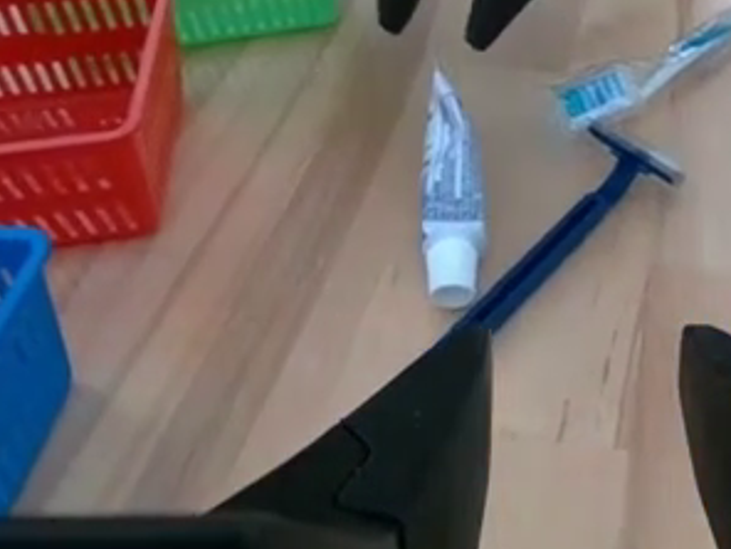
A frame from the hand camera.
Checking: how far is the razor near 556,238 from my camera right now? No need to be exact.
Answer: Approx. 28 centimetres
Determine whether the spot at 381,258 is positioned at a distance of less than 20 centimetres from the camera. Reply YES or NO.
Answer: NO
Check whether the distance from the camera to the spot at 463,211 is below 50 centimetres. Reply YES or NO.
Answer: YES
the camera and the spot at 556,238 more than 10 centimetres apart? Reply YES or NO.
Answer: YES
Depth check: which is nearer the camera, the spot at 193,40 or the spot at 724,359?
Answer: The spot at 724,359
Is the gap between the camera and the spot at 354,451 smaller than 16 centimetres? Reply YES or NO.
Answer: YES
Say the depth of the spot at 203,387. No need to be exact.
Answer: Approx. 27 centimetres
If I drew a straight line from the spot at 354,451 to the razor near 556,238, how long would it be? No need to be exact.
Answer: Approx. 22 centimetres
